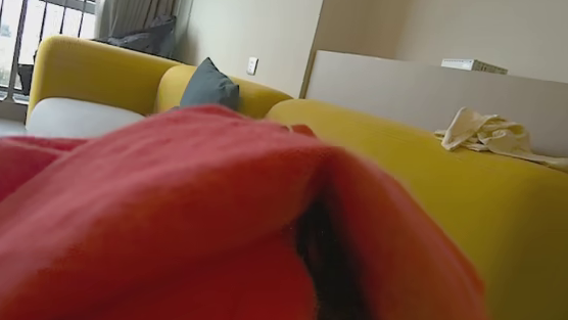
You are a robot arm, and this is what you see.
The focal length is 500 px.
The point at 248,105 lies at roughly 1731 mm from the camera.
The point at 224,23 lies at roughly 2647 mm from the camera.
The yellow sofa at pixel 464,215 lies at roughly 975 mm from the camera.
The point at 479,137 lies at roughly 1090 mm from the camera.
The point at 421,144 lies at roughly 1146 mm from the camera.
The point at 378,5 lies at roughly 2073 mm from the camera.
